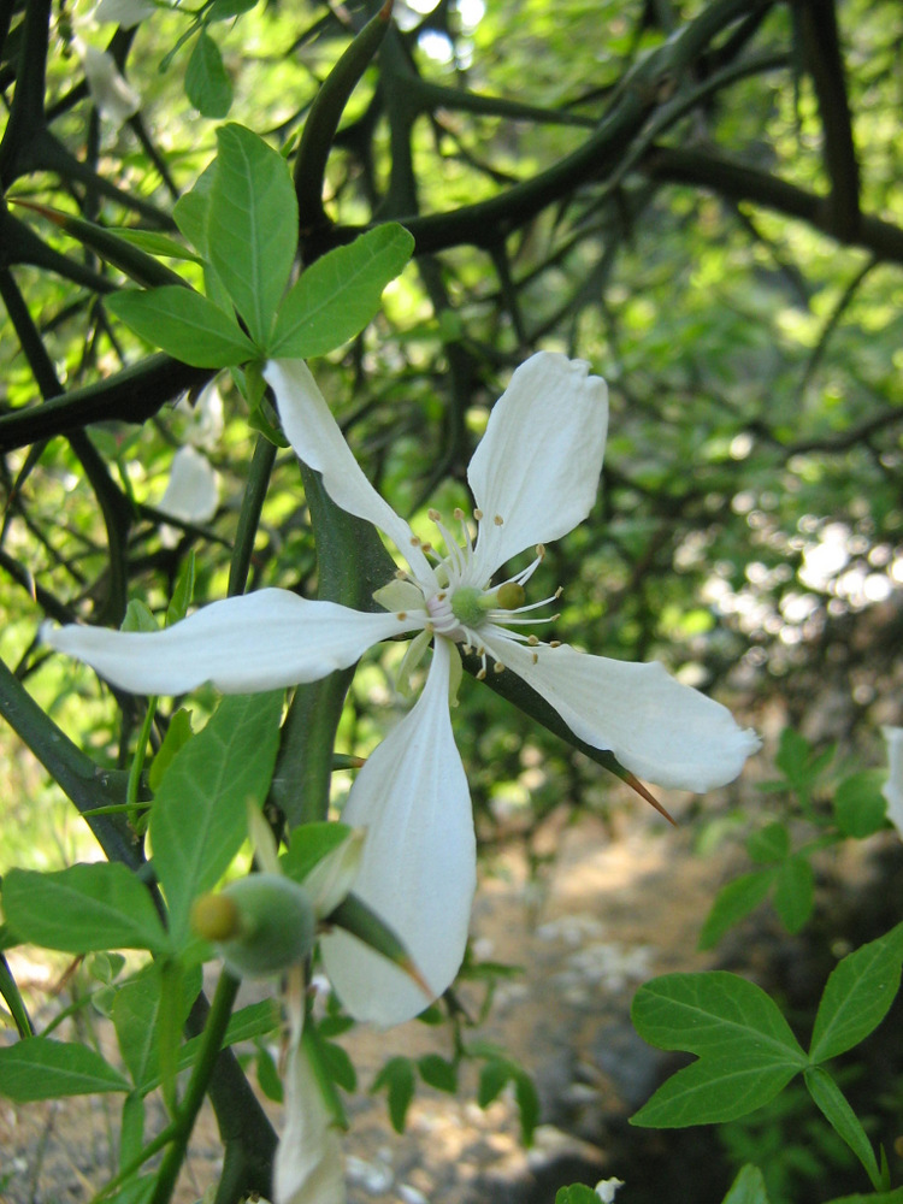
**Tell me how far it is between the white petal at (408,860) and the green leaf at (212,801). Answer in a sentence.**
They're about 14 mm apart.

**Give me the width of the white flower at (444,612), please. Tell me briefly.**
Something like 52 mm.

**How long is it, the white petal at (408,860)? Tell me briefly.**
27 mm or so.

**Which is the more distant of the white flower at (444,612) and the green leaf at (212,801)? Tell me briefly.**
The white flower, by depth.

